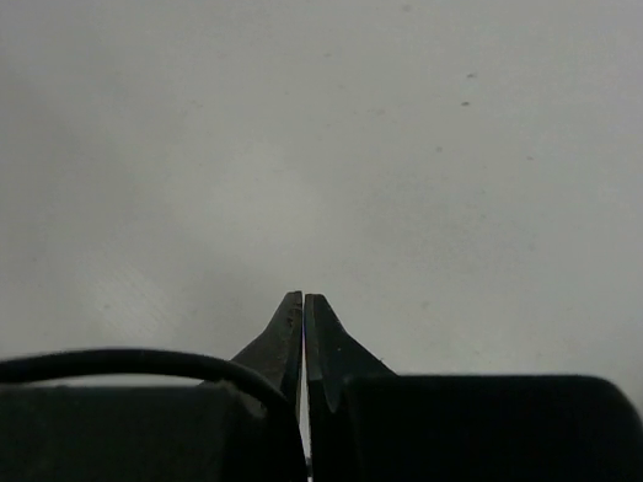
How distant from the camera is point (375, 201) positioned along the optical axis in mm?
403

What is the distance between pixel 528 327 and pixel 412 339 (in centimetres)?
8.7

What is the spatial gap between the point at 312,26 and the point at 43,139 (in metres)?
0.277

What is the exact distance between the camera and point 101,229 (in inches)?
16.61

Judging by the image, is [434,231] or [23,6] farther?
[23,6]

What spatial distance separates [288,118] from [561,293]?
10.42 inches

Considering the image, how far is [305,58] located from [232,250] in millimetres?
188

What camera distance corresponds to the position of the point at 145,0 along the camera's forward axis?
47.0cm

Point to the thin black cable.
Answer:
(95,360)

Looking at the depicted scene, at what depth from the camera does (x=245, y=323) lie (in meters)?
0.392

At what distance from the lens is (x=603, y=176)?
388 millimetres

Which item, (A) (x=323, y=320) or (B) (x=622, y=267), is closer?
(A) (x=323, y=320)

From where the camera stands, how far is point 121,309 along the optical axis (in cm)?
40.5

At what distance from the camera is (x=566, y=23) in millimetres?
420

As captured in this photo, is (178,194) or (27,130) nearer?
(178,194)

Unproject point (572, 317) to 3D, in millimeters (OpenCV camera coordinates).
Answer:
(188, 58, 368)

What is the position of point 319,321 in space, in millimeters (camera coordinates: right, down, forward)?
(-1, 19, 116)

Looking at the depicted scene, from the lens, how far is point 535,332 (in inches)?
14.50
